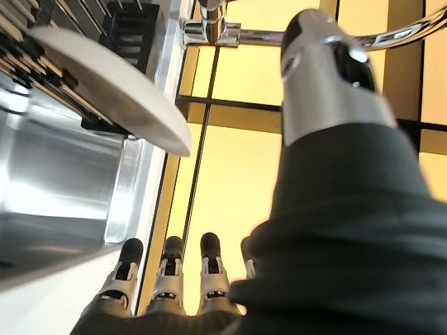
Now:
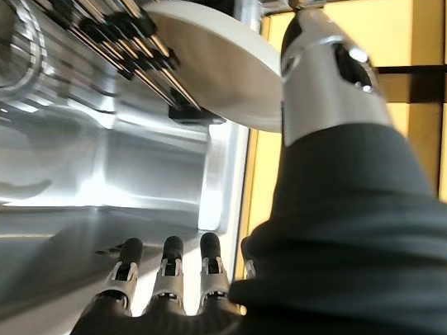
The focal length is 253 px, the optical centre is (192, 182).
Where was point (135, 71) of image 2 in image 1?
[32, 83]
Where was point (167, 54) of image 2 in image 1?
[60, 75]
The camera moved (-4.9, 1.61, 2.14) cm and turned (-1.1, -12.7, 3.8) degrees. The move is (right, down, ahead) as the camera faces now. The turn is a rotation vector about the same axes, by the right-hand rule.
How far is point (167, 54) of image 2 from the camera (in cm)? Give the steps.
Same point in image 1: (60, 75)
Lens distortion: small
With the camera's turn undone = (60, 75) rotated by (1.1, 12.7, -3.8) degrees = (118, 85)
Disparity in x = 118 - 167 = -49 px
Pixels from centre = 118 - 192 = -74 px
Depth = (focal length · move right - pixels from centre · move ahead) / disparity = (253 · (-4.9) - (-74) · 2.14) / (-49) = (-1239.7 - (-158.36)) / (-49) = -1081.34 / (-49) = 22.1 cm
